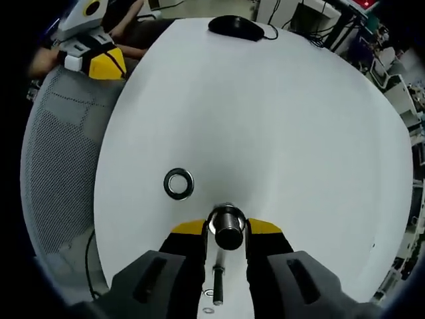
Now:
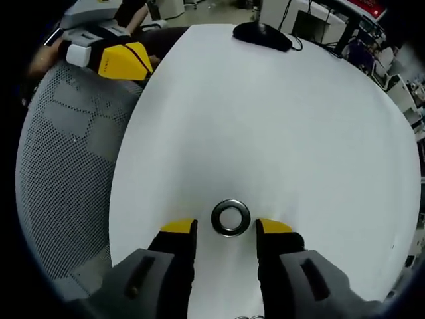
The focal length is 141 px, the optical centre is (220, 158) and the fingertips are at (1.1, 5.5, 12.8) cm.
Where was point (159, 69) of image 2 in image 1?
[140, 64]
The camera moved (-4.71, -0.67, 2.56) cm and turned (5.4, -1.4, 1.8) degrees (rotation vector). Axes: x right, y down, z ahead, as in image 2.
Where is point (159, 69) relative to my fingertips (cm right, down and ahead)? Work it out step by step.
Match in image 1: (140, 64)
Lens distortion: too large to triangulate
Depth ≈ 17.5 cm
Right of the camera ≈ -9.8 cm
Down from the camera ≈ -14.3 cm
From the fingertips = (right, down, depth) - fingertips = (-9.8, -14.3, 17.5) - (1.1, 5.5, 12.8) = (-10.9, -19.8, 4.7) cm
Between the fingers? no
